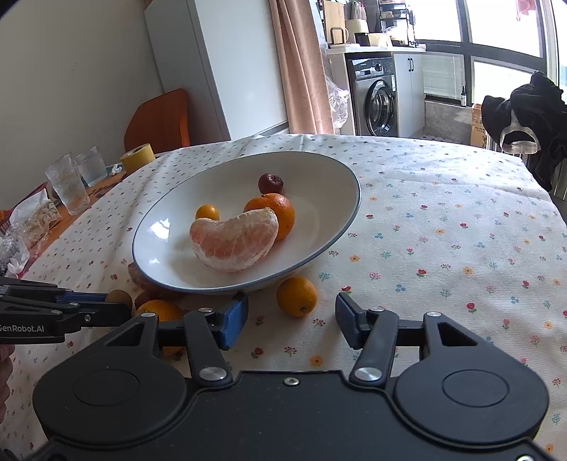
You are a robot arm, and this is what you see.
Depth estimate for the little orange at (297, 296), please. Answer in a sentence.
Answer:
From where the picture was taken, the little orange at (297, 296) is about 157 mm away.
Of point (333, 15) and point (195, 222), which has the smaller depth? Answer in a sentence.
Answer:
Comparing point (333, 15) and point (195, 222), the smaller distance from the camera belongs to point (195, 222).
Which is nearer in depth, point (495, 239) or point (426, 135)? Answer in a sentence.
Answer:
Looking at point (495, 239) and point (426, 135), the camera sits closer to point (495, 239).
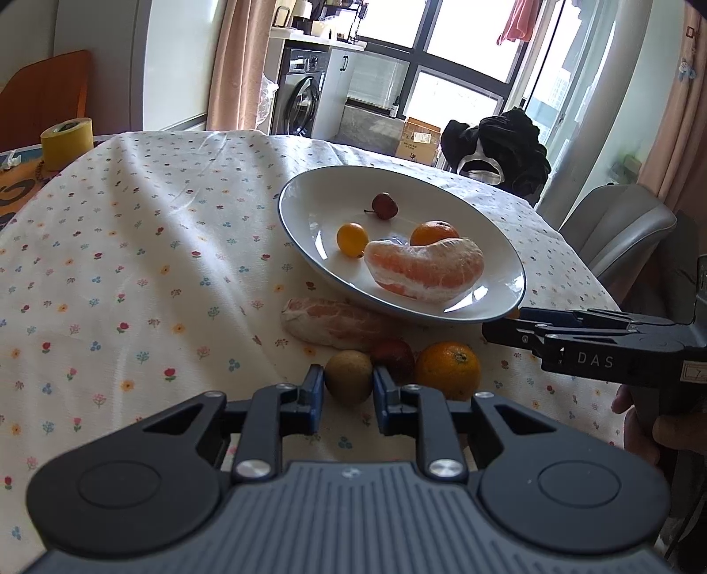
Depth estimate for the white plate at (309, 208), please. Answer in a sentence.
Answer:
From where the picture was taken, the white plate at (309, 208) is about 262 mm away.
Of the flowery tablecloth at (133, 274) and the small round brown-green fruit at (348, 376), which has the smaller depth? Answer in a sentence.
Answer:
Comparing the flowery tablecloth at (133, 274) and the small round brown-green fruit at (348, 376), the smaller distance from the camera belongs to the small round brown-green fruit.
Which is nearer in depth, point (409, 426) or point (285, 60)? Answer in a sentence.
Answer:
Looking at point (409, 426) and point (285, 60), the camera sits closer to point (409, 426).
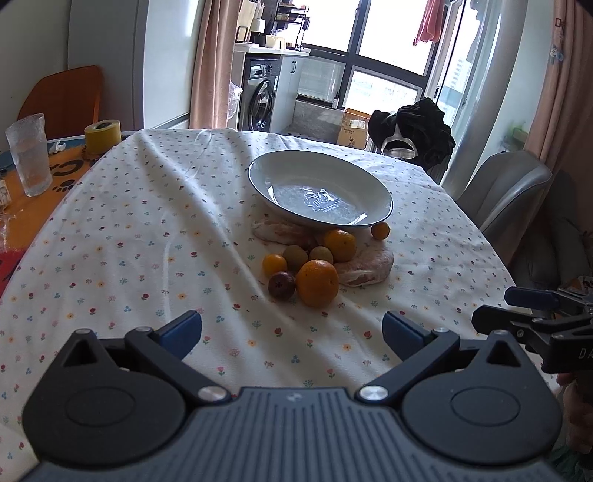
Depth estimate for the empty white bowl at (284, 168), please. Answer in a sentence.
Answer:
From where the picture was taken, the empty white bowl at (284, 168) is about 419 mm away.
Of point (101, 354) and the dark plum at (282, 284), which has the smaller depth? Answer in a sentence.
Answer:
Comparing point (101, 354) and the dark plum at (282, 284), the smaller distance from the camera belongs to point (101, 354).
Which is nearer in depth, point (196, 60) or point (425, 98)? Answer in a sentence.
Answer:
Looking at point (196, 60) and point (425, 98), the camera sits closer to point (196, 60).
